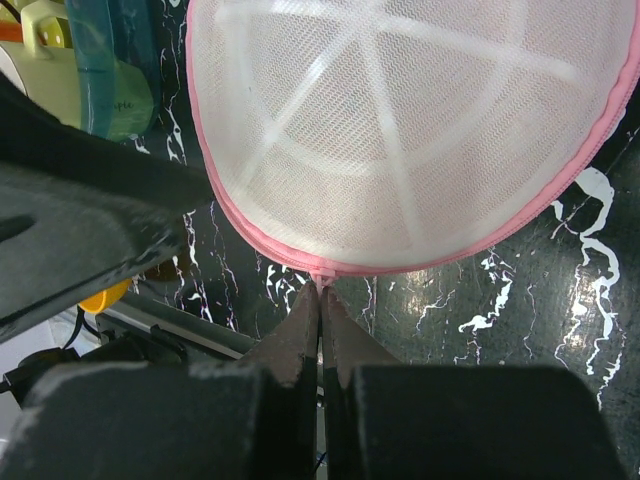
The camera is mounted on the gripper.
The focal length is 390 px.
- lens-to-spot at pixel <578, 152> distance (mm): 119
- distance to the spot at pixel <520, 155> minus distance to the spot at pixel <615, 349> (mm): -95
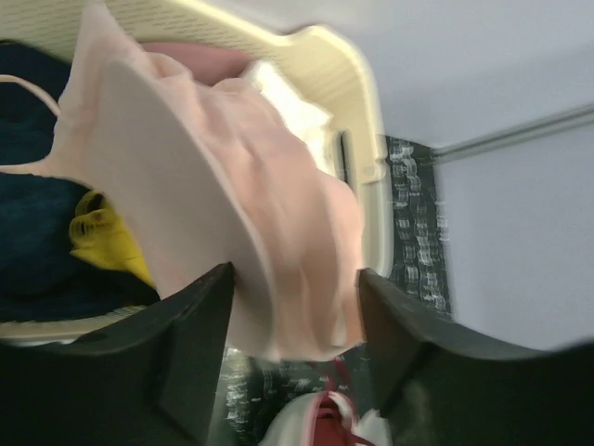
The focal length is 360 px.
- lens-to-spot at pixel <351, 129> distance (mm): 399
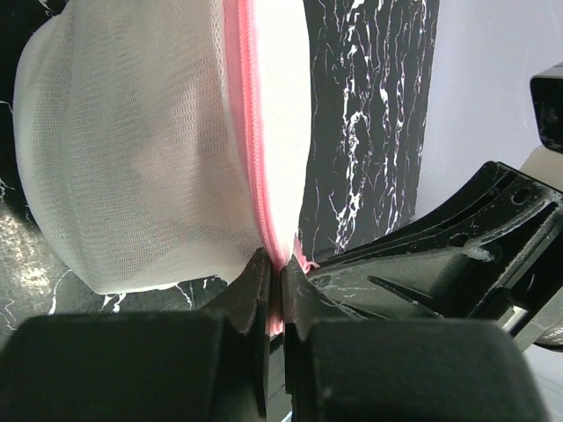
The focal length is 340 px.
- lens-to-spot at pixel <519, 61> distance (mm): 548
